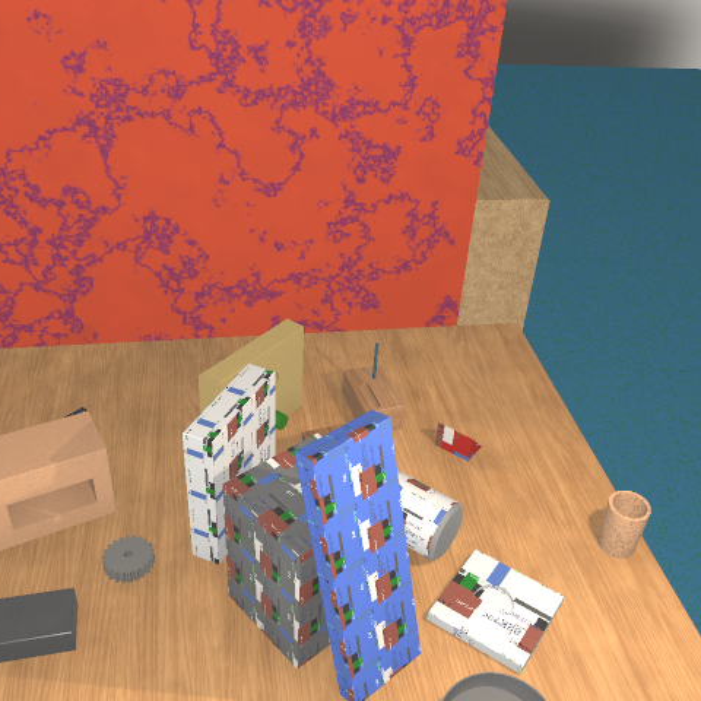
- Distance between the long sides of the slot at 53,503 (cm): 3.5 centimeters
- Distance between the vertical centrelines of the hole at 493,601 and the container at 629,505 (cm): 17.7 centimeters
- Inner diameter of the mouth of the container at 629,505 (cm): 3.7 centimeters
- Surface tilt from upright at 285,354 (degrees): 0°
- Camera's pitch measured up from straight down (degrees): 54°
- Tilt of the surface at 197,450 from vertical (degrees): 0°
